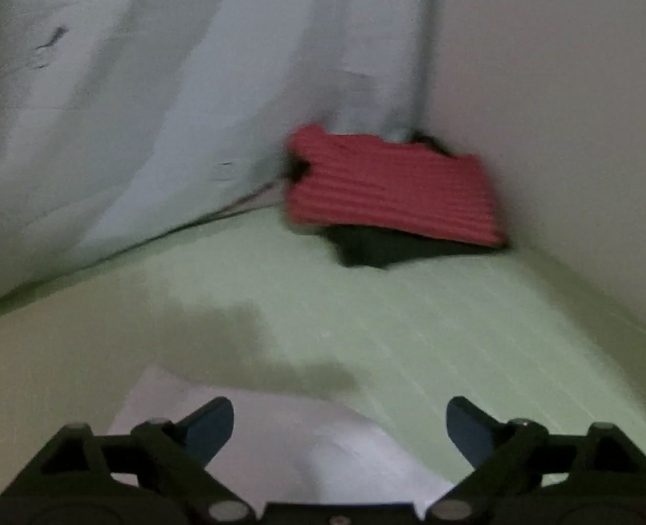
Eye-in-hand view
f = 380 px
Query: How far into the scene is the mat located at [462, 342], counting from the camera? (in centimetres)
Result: 32.3cm from the camera.
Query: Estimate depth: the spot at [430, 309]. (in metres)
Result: Somewhere near 0.364m.
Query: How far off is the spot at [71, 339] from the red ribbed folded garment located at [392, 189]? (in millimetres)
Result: Roughly 408mm.
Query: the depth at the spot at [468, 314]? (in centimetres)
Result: I'd estimate 35.6cm.
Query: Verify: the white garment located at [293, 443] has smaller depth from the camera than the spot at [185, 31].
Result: yep
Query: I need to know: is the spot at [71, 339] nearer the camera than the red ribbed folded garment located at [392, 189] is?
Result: yep
